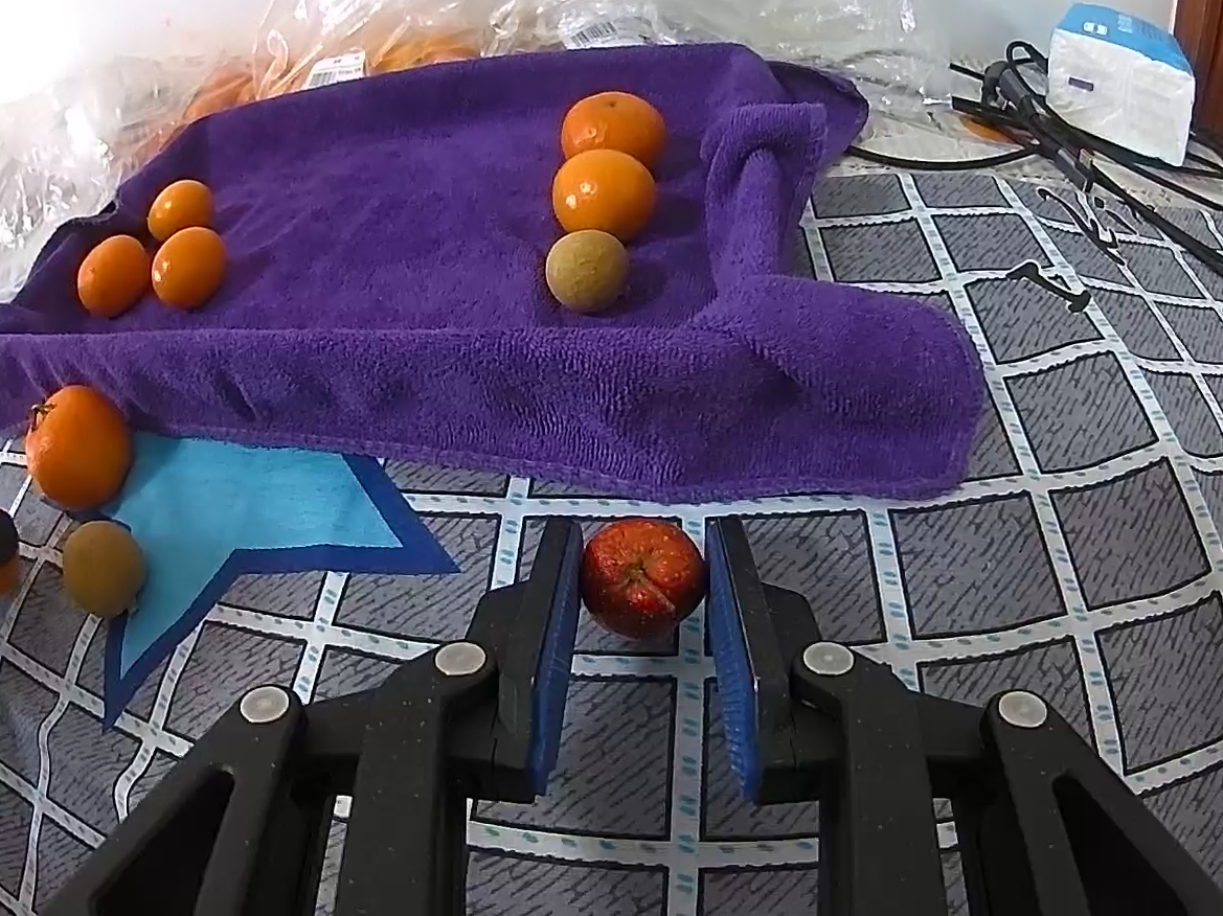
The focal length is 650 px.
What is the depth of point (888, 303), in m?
0.137
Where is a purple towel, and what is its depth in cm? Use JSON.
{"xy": [444, 352], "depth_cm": 13.9}
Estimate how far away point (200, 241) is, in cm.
21.1
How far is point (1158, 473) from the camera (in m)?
0.123
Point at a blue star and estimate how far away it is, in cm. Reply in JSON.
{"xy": [255, 499], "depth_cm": 15.7}
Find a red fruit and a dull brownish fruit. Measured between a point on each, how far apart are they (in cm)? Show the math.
Red fruit: at (642, 577), depth ≈ 10.8 cm
Dull brownish fruit: at (587, 271), depth ≈ 18.2 cm
Offset in the image plane ≈ 6.6 cm
Depth offset = 18.2 − 10.8 = 7.4 cm
Straight-line distance = √(offset in the image plane² + depth offset²) = √(6.6² + 7.4²) = 9.9 cm
